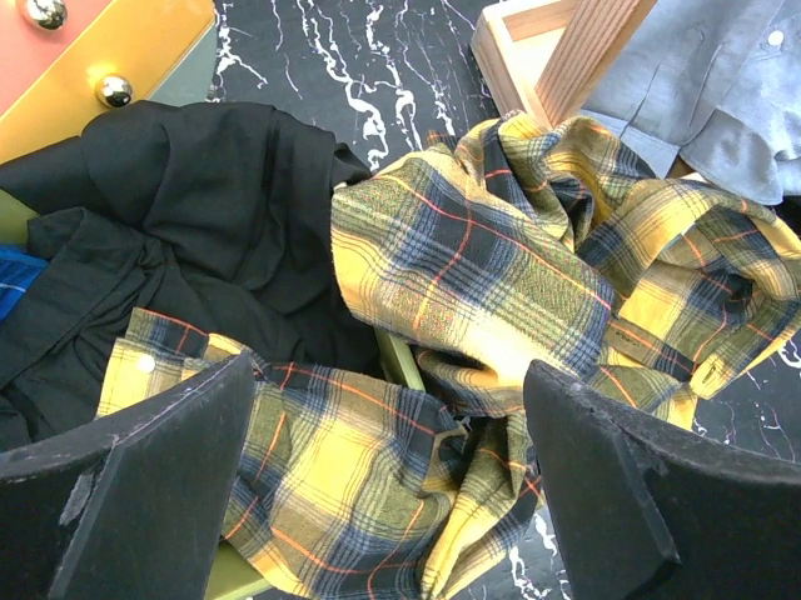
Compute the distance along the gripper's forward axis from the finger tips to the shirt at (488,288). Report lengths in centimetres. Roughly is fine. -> ~7 cm
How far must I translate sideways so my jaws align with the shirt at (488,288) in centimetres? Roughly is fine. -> 5 cm to the right
